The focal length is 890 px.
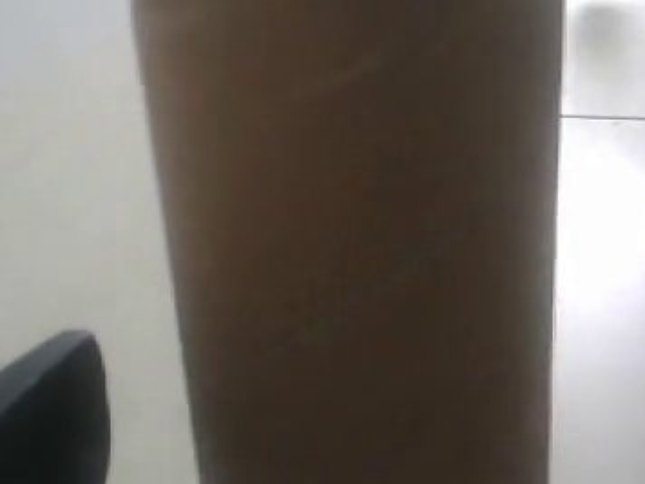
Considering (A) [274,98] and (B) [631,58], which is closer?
(A) [274,98]

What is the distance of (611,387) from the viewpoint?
36.4 cm

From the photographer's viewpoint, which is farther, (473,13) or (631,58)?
(631,58)

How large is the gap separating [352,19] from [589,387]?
319mm

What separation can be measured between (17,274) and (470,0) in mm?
456

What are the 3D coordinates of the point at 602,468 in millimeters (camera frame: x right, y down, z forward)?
(102, 82, 324)

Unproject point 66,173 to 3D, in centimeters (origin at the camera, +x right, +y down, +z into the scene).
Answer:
(-17.3, -4.8, 62.5)

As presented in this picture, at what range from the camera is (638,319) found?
0.404 m

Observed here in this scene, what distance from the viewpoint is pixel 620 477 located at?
318mm

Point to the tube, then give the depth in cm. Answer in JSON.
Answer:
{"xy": [352, 231], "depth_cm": 8.3}

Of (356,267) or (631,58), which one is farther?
(631,58)

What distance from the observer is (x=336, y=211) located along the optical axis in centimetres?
8.2

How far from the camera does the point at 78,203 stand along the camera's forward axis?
576 mm

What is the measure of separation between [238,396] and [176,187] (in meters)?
0.023

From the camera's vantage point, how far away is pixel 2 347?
434 mm

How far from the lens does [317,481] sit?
9.5cm

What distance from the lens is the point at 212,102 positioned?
8.1 centimetres

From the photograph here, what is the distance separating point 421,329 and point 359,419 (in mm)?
11
